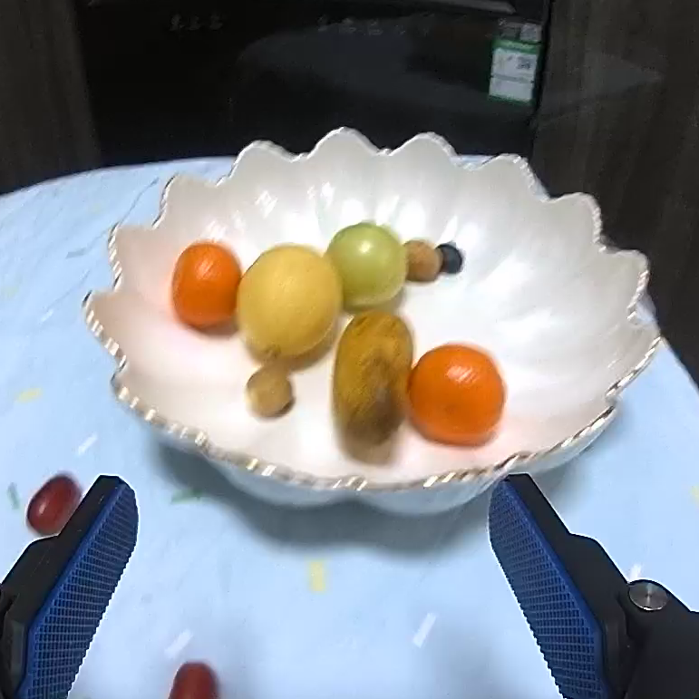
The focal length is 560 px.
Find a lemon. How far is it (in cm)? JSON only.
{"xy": [291, 297], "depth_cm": 27.1}
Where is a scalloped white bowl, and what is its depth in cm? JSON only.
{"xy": [542, 293], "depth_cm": 31.0}
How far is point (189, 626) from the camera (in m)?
0.20
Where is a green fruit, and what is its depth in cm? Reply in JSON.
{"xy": [372, 260], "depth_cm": 30.0}
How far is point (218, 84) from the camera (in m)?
0.62
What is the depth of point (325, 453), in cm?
25.1
